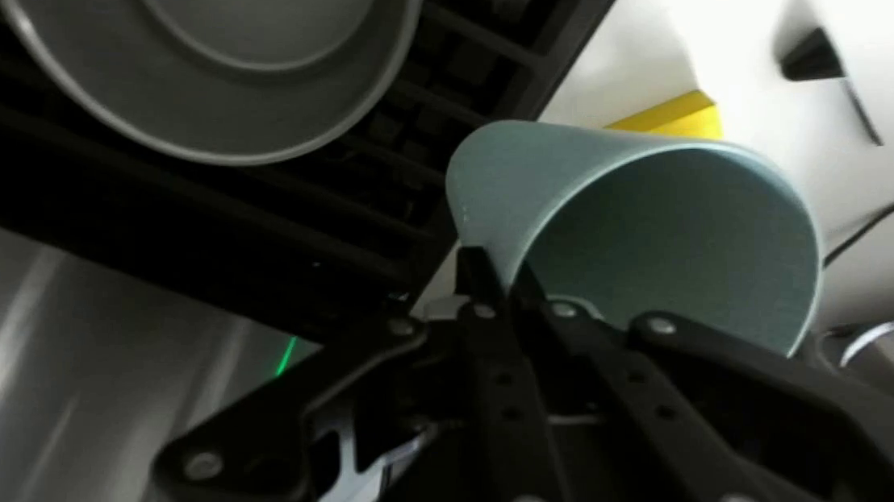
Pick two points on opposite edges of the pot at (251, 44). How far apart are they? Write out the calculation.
Physical span ≈ 17.7 cm
Edge pixels: (22, 44), (410, 44)
Span in the image = 410 - 22 = 388 px
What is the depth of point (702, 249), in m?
0.19
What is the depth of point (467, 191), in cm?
20.4
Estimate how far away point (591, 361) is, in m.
0.10
